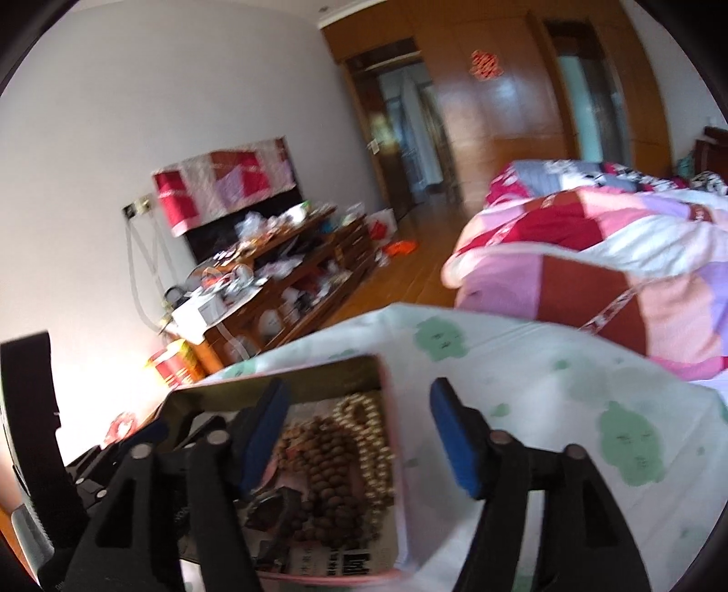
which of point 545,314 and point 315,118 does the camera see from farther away Point 315,118
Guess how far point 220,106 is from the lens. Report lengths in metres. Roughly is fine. 1.3 m
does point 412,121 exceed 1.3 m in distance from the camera Yes
